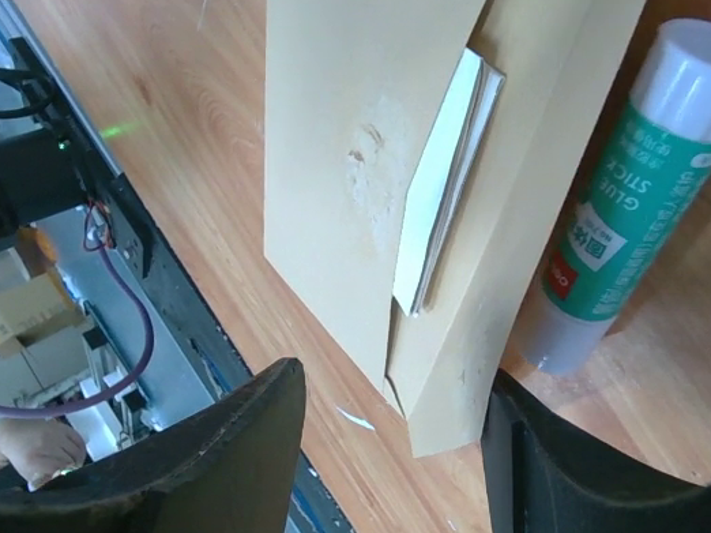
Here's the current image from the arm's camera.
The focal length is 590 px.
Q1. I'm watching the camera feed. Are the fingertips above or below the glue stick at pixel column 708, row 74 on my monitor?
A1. below

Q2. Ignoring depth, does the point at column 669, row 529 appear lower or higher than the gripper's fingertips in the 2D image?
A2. lower

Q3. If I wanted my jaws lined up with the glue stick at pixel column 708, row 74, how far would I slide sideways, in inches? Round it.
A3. right: 2 inches

